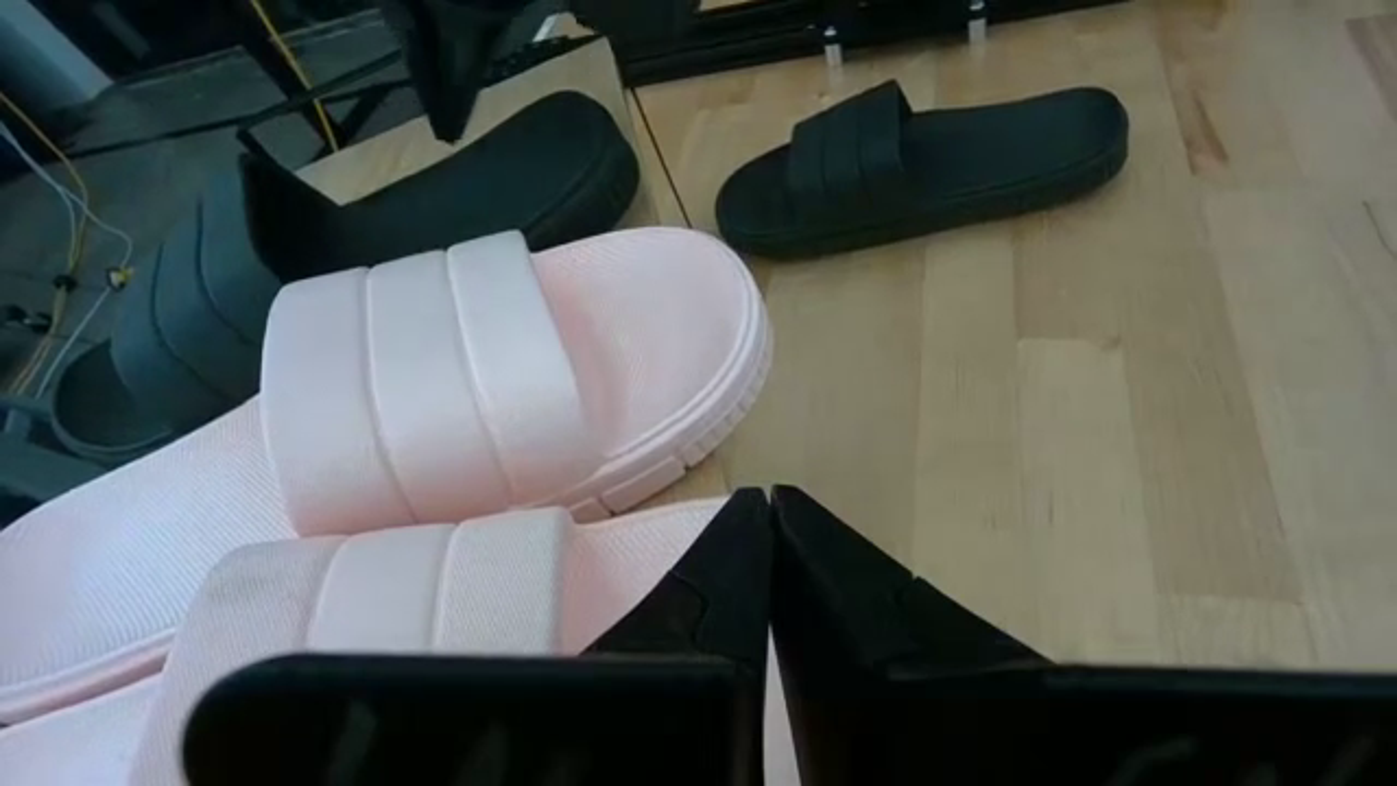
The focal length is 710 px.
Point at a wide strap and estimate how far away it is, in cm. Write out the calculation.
Position in the image: (424, 415)
Endpoints: (265, 428), (567, 356)
Size in the image = √((567 - 265)² + (428 - 356)²) = 310 px
Real size ≈ 7.5 cm
Distance = focal length · real size / size in the image = 710 · 7.5 / 310 = 17.2 cm
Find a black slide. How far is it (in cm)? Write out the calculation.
Position in the image: (889, 173)
Endpoints: (720, 199), (1125, 110)
Size in the image = √((1125 - 720)² + (199 - 110)²) = 415 px
Real size ≈ 23.4 cm
Distance = focal length · real size / size in the image = 710 · 23.4 / 415 = 40.0 cm
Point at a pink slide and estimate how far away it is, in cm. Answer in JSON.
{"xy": [496, 378], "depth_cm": 16.8}
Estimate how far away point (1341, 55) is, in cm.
40.8
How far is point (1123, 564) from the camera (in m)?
0.29
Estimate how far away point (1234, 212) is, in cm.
36.8
